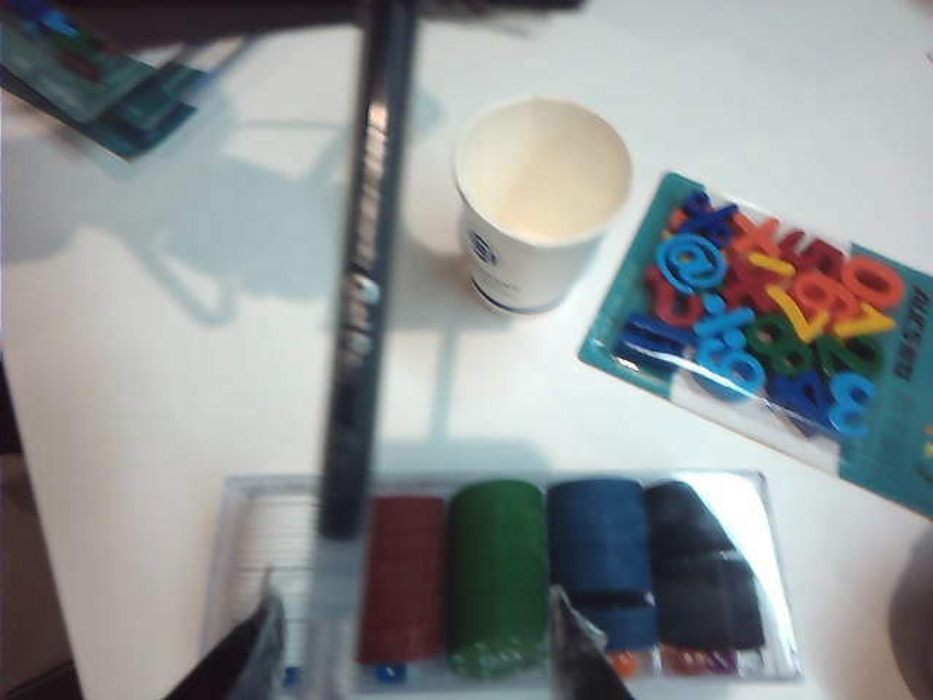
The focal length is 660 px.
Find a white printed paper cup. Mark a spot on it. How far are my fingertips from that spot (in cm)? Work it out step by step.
Where the fingertips would meet: pixel (413, 606), depth ≈ 9.6 cm
White printed paper cup: pixel (543, 166), depth ≈ 30.3 cm
Ahead = object depth - fingertip depth = 30.3 - 9.6 = 20.7 cm
Right of the fingertips ≈ 4.0 cm
Down from the fingertips ≈ -12.0 cm
Total distance = √(ahead² + right² + down²) = √(20.7² + 4.0² + (-12.0)²) = 24.3 cm
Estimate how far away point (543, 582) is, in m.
0.247
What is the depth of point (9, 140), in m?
0.363
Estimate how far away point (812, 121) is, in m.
0.390
